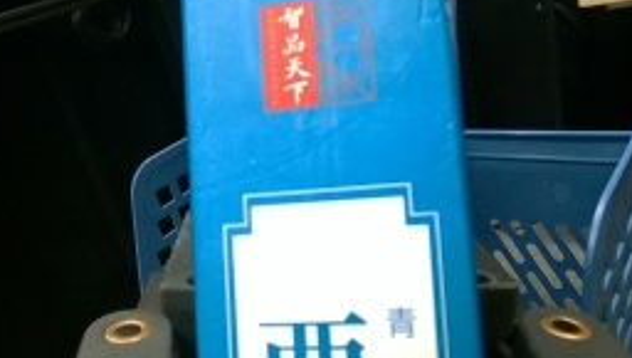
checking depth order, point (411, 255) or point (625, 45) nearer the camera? point (411, 255)
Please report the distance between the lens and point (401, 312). 6.8 centimetres
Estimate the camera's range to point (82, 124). 140.7 centimetres
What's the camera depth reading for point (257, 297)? 7.0 centimetres
